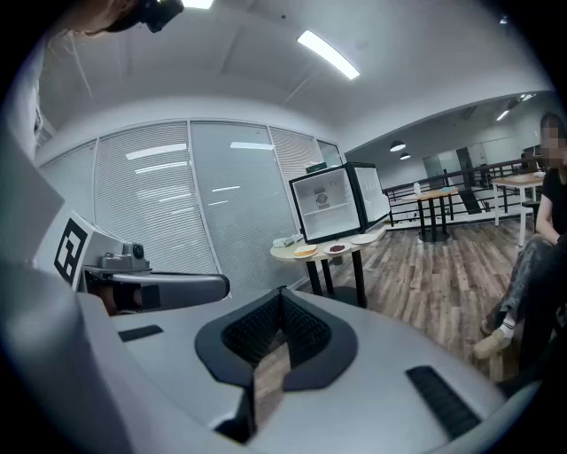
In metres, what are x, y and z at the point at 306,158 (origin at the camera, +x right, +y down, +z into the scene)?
(0.424, -1.203, 2.229)

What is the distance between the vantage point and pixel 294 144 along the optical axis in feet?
6.88

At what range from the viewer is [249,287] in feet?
4.61

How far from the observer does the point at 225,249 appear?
51.80 inches

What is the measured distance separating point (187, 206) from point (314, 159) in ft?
7.35

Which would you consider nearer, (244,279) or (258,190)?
(244,279)

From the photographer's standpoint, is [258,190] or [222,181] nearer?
[222,181]

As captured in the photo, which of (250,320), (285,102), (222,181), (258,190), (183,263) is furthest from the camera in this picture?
(285,102)

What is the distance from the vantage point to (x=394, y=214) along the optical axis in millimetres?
2624

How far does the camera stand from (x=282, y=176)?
1835 mm

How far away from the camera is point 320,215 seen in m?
1.11

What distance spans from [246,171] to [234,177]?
0.19m

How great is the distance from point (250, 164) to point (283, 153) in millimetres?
638

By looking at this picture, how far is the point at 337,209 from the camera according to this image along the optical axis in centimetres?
107.4

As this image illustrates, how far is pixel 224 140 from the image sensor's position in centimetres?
141.0

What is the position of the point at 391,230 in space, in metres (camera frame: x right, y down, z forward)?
(2.507, 0.122, 2.632)

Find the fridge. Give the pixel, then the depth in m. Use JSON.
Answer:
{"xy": [332, 202], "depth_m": 1.073}

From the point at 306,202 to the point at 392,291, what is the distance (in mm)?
1272
